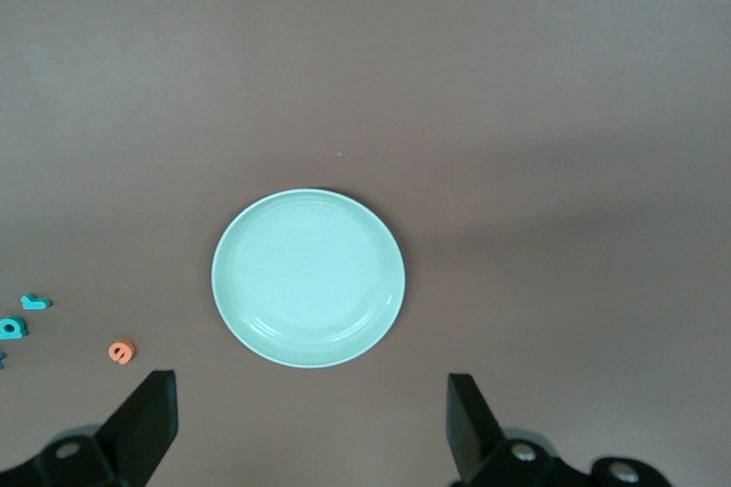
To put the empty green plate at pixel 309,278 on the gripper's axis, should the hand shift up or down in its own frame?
down
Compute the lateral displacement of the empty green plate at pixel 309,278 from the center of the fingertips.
left by 1.0 inches
